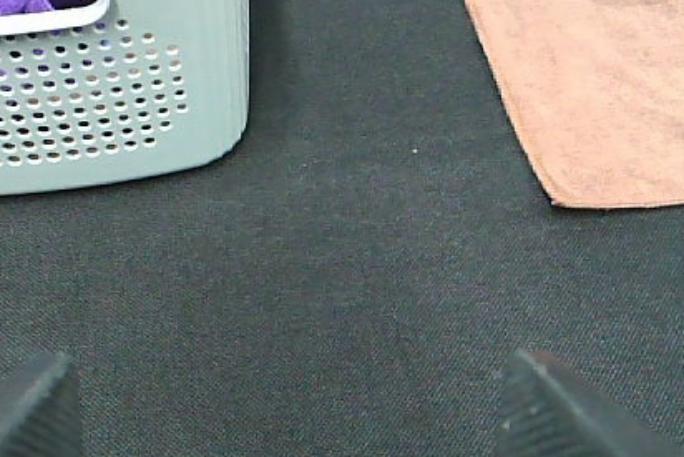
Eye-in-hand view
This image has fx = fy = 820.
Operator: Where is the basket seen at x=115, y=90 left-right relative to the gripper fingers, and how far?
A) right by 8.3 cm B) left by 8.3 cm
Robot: B
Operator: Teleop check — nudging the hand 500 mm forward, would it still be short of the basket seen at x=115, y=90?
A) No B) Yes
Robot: A
